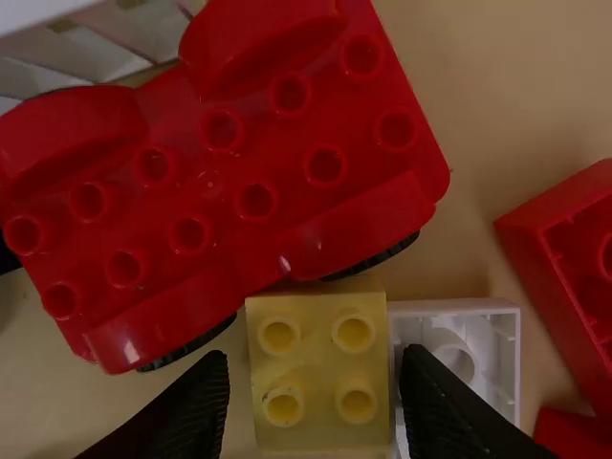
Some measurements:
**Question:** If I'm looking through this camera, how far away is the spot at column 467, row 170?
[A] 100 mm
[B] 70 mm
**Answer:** [A] 100 mm

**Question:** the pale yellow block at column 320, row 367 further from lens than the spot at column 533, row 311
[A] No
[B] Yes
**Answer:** [A] No

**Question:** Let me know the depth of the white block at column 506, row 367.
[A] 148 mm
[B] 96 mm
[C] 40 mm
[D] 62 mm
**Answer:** [B] 96 mm

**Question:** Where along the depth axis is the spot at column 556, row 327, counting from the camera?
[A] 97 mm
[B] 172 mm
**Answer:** [A] 97 mm

